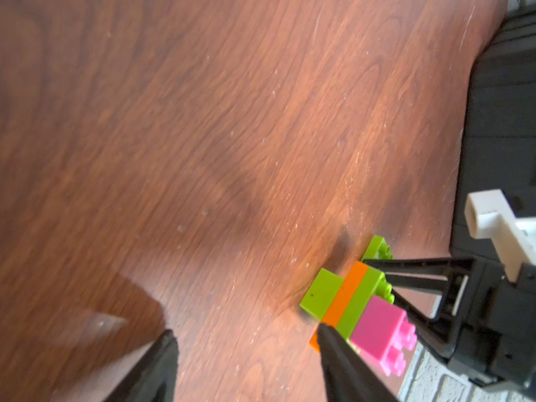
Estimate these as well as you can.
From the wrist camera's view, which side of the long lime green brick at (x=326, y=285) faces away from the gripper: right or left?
right
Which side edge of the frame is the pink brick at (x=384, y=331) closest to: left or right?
right
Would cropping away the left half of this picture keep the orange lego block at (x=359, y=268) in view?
yes
